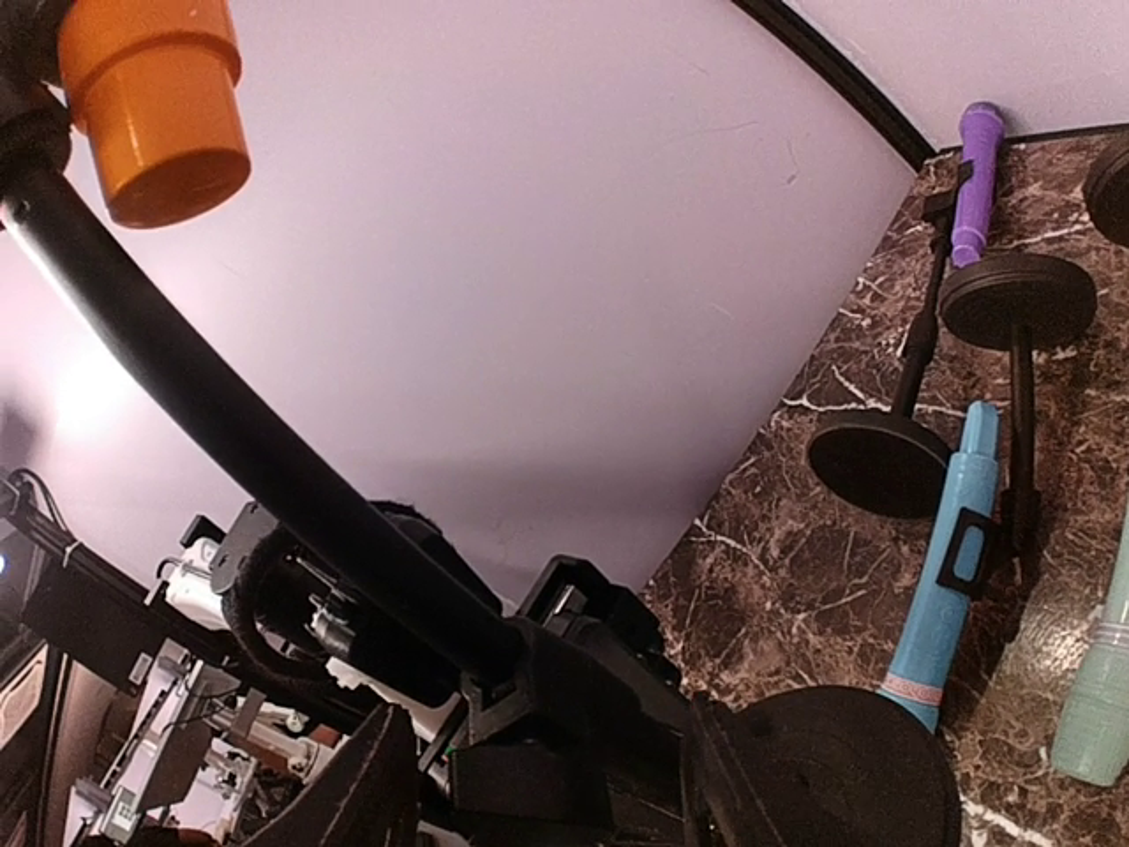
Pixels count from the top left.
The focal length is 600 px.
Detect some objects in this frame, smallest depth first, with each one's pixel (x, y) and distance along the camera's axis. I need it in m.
orange plastic tube: [150, 83], 0.065 m
purple plastic tube: [981, 126], 0.429 m

